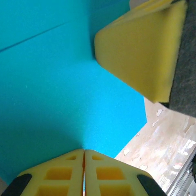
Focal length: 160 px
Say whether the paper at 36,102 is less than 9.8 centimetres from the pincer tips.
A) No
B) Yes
B
